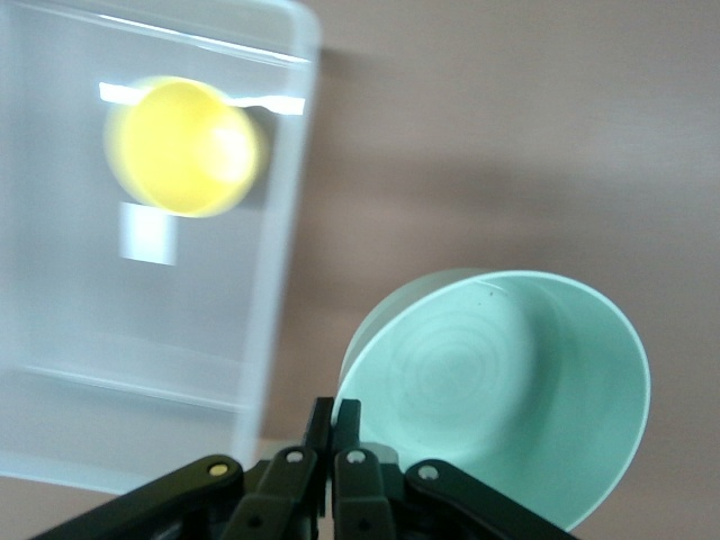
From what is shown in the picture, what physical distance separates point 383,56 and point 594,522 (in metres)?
0.470

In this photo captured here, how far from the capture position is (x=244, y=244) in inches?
13.77

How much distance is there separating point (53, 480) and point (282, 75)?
322 millimetres

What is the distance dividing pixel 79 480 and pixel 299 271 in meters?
0.211

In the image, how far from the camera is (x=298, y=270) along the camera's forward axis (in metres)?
0.356

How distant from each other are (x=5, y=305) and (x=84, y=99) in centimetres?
18.6

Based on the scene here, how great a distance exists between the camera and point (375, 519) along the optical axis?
0.284ft

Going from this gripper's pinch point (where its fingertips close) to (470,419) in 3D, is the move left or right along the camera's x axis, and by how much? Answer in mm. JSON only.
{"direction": "right", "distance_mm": 63}

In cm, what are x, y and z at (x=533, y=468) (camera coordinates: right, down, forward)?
(7.5, 8.5, 19.0)

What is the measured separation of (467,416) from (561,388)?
1.82 inches

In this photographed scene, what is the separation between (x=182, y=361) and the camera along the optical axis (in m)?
0.380

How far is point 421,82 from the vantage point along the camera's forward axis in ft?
1.034

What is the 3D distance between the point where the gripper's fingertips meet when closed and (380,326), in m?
0.052

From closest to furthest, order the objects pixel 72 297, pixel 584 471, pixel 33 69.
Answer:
pixel 584 471 → pixel 33 69 → pixel 72 297

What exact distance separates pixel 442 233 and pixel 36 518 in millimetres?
485

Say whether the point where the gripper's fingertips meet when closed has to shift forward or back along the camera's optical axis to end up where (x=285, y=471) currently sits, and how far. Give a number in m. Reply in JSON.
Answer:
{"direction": "back", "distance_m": 0.054}

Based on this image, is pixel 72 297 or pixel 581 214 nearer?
pixel 581 214

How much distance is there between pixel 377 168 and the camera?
0.333 metres

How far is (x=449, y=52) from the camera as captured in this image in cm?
30.9

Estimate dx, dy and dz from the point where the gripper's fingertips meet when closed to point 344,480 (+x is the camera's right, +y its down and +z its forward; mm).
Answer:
(6, -12, -59)

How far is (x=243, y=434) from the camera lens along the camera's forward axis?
14.57 inches

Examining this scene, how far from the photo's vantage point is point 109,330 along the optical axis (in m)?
0.372

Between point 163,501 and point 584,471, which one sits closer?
point 163,501

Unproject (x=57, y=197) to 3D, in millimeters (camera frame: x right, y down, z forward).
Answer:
(-241, -61, 340)

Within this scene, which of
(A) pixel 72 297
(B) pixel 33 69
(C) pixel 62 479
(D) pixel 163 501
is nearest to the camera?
(D) pixel 163 501

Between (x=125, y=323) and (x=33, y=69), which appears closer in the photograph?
(x=33, y=69)

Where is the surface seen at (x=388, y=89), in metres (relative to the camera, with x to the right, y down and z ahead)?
(0.018, -0.135, 0.316)
